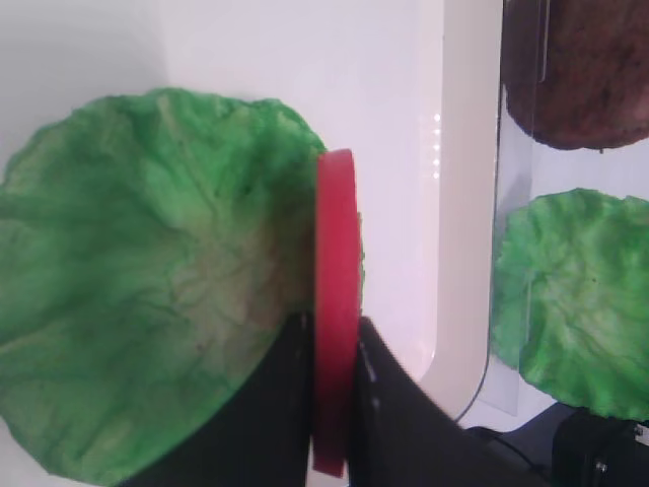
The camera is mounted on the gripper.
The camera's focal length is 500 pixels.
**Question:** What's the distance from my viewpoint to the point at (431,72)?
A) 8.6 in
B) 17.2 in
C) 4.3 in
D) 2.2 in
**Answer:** A) 8.6 in

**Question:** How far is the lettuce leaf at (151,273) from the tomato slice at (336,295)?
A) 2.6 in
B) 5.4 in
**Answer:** A) 2.6 in

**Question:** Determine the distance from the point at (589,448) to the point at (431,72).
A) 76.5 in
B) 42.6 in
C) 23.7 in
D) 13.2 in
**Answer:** D) 13.2 in

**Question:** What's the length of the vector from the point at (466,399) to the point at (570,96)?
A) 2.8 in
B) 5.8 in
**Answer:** B) 5.8 in

